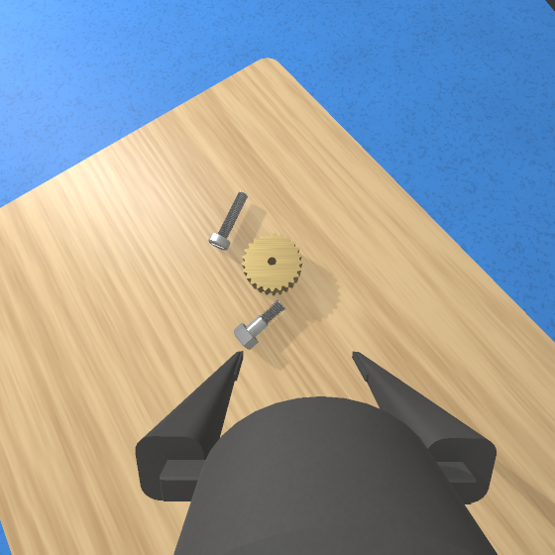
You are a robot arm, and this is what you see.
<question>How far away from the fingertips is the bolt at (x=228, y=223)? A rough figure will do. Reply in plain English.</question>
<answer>The bolt at (x=228, y=223) is located 14cm from the end effector's fingertips.</answer>
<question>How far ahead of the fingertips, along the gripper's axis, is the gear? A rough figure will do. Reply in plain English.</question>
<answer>In the pointing direction, the distance still to close between the jaws and the gear is 6cm.</answer>
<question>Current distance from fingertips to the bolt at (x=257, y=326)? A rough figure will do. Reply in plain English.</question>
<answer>The gap from the gripper tips to the bolt at (x=257, y=326) is around 6cm.</answer>
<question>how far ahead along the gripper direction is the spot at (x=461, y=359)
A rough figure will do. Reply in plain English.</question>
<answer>Measured along the approach axis, the fingertips are short of the spot at (x=461, y=359) by 5cm.</answer>
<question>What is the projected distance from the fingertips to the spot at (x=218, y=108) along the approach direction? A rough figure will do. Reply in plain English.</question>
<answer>The forward offset of the spot at (x=218, y=108) from the gripper's fingertips along the gripper's pointing direction is 17cm.</answer>
